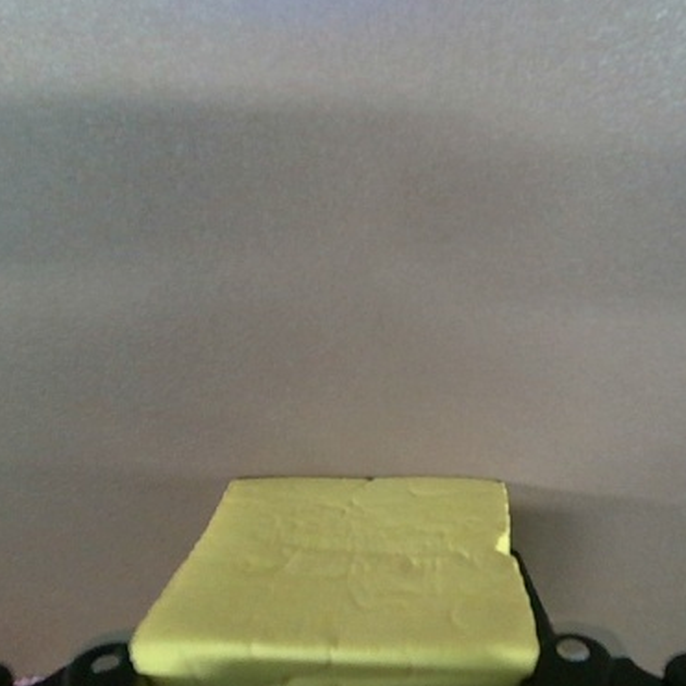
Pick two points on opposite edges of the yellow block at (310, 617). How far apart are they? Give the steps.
True size ≈ 6.0 cm
Opposite edges: (147, 617), (531, 617)
Apparent size = 531 - 147 = 384 px
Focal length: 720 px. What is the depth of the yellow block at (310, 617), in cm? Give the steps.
Distance from the camera = focal length · true size / apparent size = 720 · 6.0 / 384 = 11.2 cm
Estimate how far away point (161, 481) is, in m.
0.162
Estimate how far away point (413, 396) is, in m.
0.152
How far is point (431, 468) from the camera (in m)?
0.157
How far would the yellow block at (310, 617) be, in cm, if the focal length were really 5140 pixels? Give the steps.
Distance from the camera = focal length · true size / apparent size = 5140 · 6.0 / 384 = 80.3 cm
